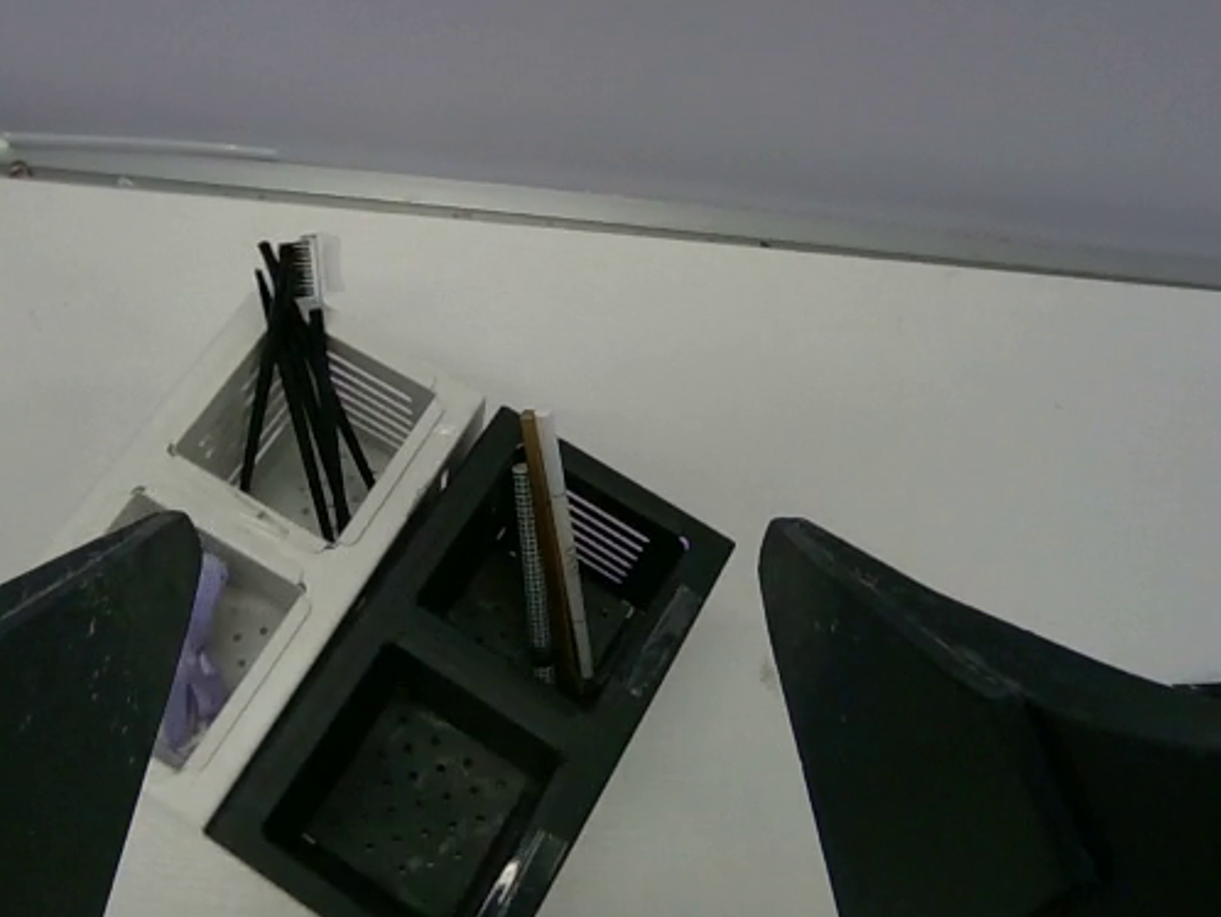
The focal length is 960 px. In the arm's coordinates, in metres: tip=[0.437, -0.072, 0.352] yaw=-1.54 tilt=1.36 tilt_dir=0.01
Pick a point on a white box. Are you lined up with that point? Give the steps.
White box: at (415, 422)
Going straight down, the gripper lands at: (438, 778)
Error right in the picture ~ -0.017 m
Error up in the picture ~ 0.133 m
Picture right, in the arm's axes = (cos(yaw), sin(yaw)) = (cos(-1.54), sin(-1.54)) = (0.031, -1.000)
Picture up, in the arm's axes = (-sin(yaw), cos(yaw)) = (1.000, 0.031)
Move = error right * picture right + error up * picture up = -0.017 * (0.031, -1.000) + 0.133 * (1.000, 0.031) = (0.132, 0.021) m
New position = tip + move = (0.437, -0.072) + (0.132, 0.021) = (0.569, -0.051) m
Distance to move = sqrt(0.132**2 + 0.021**2) = 0.134 m
Lined up (within 0.02 m)? 0.134 >= 0.02, so no
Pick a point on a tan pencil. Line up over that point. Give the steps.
Tan pencil: at (557, 567)
Going straight down, the gripper lands at: (438, 778)
Error right in the picture ~ 0.044 m
Error up in the picture ~ 0.075 m
Picture right, in the arm's axes = (cos(yaw), sin(yaw)) = (cos(-1.54), sin(-1.54)) = (0.031, -1.000)
Picture up, in the arm's axes = (-sin(yaw), cos(yaw)) = (1.000, 0.031)
Move = error right * picture right + error up * picture up = 0.044 * (0.031, -1.000) + 0.075 * (1.000, 0.031) = (0.076, -0.042) m
New position = tip + move = (0.437, -0.072) + (0.076, -0.042) = (0.513, -0.114) m
Distance to move = sqrt(0.076**2 + (-0.042)**2) = 0.087 m
Lined up before moving (within 0.02 m)? 0.087 >= 0.02, so no
